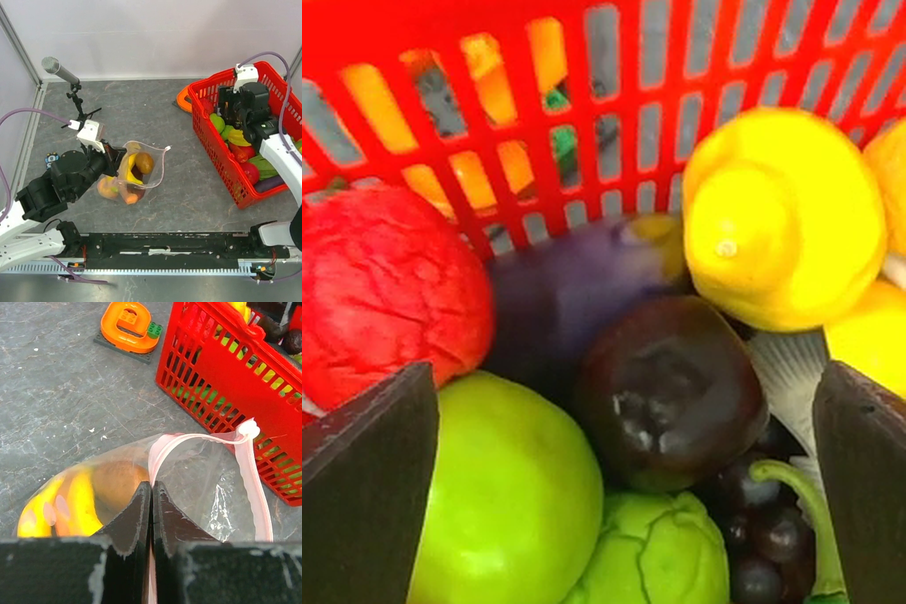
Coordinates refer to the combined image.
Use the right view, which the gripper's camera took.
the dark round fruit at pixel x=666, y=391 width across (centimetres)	5.7
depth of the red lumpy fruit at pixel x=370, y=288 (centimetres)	20.1
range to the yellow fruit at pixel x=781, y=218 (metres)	0.224
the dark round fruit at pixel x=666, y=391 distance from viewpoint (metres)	0.235
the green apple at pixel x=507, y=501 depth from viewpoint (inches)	8.2
